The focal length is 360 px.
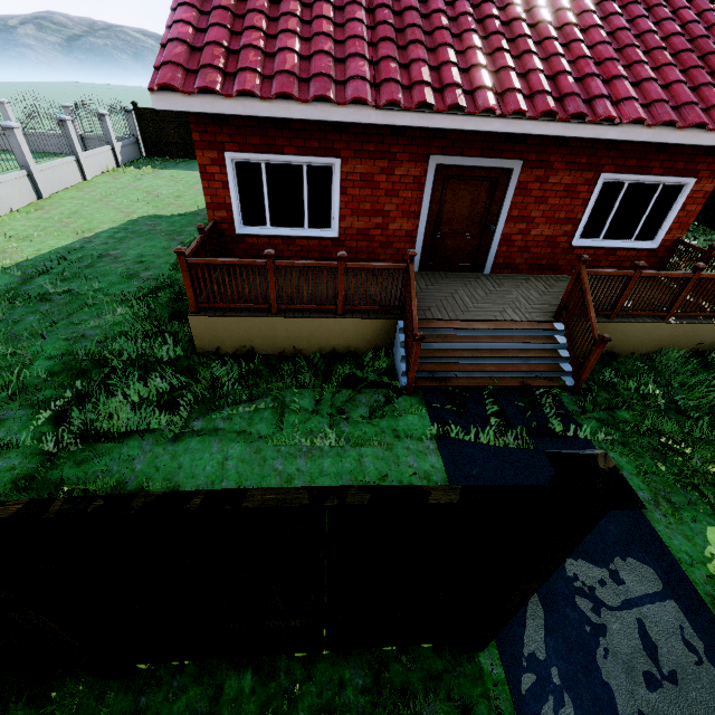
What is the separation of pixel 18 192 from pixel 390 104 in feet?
45.2

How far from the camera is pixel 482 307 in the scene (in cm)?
667

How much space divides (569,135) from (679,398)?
15.7 ft

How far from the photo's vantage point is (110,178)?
1598cm

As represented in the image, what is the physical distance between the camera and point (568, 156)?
21.8 ft

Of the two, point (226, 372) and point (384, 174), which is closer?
point (226, 372)

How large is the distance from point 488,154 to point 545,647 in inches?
283

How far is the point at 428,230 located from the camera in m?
7.34

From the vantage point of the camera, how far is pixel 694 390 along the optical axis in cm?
611

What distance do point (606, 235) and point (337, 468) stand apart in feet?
24.7

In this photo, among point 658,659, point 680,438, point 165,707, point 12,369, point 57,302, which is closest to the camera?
point 165,707

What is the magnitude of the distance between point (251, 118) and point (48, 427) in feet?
18.4

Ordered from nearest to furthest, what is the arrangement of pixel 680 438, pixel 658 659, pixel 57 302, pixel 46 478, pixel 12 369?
pixel 658 659 → pixel 46 478 → pixel 680 438 → pixel 12 369 → pixel 57 302

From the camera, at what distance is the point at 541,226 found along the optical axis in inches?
292

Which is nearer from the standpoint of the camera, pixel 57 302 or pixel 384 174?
pixel 384 174

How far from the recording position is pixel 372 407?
527 cm

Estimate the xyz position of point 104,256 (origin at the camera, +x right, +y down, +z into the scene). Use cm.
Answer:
(-662, -265, 936)

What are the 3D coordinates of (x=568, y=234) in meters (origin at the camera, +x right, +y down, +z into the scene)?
(4.45, -2.61, 7.56)

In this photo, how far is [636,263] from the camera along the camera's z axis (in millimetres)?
5992

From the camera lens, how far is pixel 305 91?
541 centimetres

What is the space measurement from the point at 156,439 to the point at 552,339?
6.49 meters

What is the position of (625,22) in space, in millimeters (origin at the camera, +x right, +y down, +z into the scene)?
(5075, -6347, 6781)

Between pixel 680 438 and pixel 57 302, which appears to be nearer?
pixel 680 438
